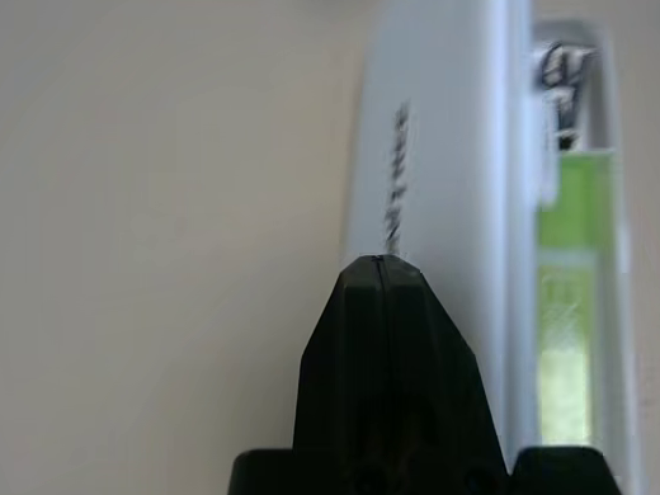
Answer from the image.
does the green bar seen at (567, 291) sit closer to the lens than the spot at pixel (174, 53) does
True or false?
True
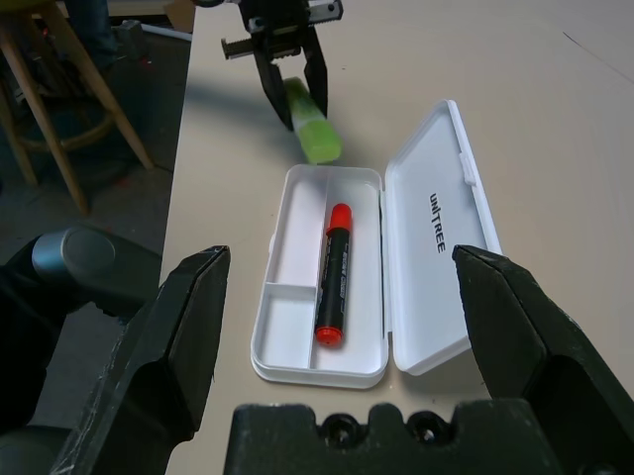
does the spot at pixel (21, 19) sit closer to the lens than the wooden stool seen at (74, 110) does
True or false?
True
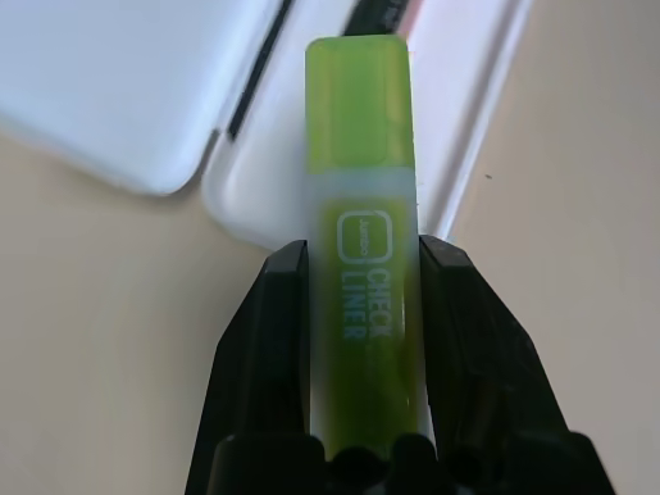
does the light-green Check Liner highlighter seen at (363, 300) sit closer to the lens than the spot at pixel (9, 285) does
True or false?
True
